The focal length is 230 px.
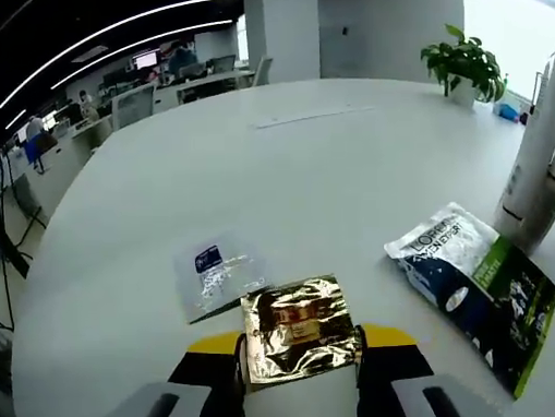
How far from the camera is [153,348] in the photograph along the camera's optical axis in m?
0.11

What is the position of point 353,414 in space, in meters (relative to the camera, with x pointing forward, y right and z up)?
(0.076, 0.035, -0.102)

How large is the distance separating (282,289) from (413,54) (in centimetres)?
292.5

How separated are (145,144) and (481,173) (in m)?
0.63

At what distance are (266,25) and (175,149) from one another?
2696 mm

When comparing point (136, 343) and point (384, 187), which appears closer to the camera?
point (136, 343)

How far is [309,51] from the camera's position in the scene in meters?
2.49

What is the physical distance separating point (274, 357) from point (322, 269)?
0.07 m

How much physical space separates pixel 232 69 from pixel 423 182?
369.1cm

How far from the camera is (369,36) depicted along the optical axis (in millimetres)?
2261

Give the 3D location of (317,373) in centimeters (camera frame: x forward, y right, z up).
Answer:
(9.7, 1.9, -8.6)

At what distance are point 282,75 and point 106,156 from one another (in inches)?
104.84

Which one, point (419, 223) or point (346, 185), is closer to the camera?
point (419, 223)

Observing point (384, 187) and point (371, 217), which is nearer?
point (371, 217)

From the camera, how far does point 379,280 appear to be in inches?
5.43

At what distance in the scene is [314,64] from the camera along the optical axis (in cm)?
262.7

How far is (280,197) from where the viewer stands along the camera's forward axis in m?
0.22

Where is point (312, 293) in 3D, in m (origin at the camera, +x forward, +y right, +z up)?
(0.137, 0.021, -0.053)

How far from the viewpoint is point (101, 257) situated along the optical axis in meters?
0.18

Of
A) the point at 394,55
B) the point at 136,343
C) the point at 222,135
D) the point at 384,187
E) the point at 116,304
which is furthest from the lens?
the point at 394,55

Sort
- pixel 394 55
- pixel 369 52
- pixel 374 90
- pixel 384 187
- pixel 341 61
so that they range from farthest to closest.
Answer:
pixel 341 61 → pixel 369 52 → pixel 394 55 → pixel 374 90 → pixel 384 187

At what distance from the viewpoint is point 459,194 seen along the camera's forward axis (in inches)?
7.82

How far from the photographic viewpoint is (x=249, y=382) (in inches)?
3.84
